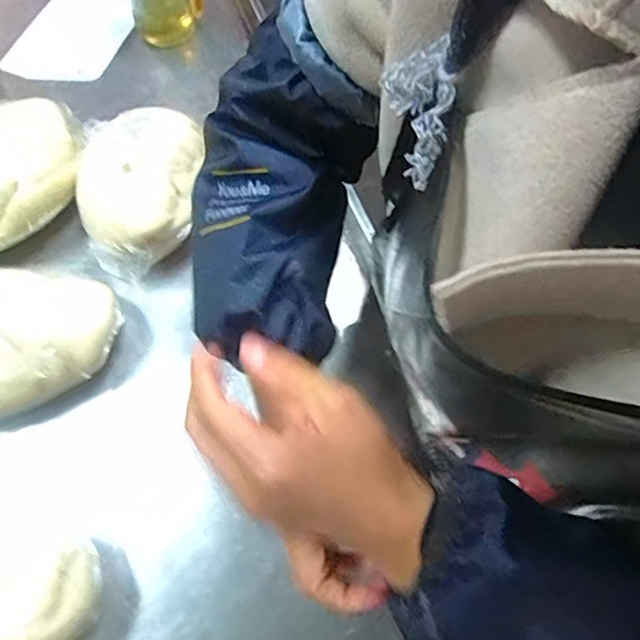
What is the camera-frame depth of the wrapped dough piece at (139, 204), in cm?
58.5
